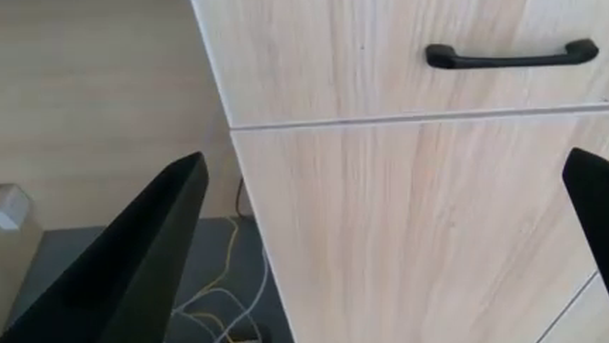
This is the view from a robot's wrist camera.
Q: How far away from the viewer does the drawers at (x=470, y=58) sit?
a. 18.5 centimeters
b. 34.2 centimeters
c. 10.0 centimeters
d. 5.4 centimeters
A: b. 34.2 centimeters
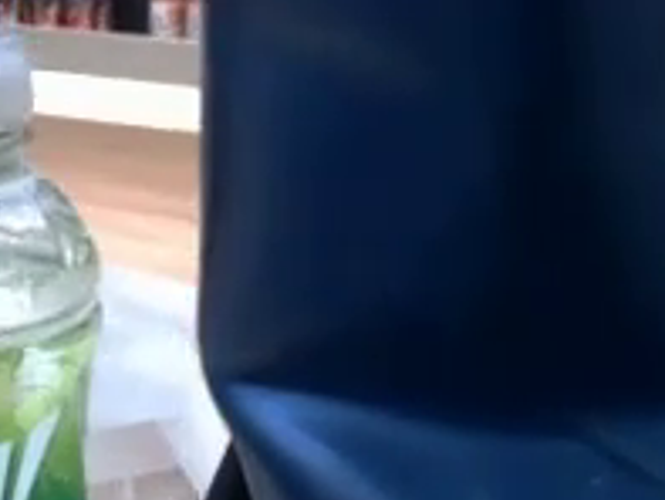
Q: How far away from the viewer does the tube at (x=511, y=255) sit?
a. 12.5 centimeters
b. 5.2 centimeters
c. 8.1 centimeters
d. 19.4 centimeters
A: b. 5.2 centimeters
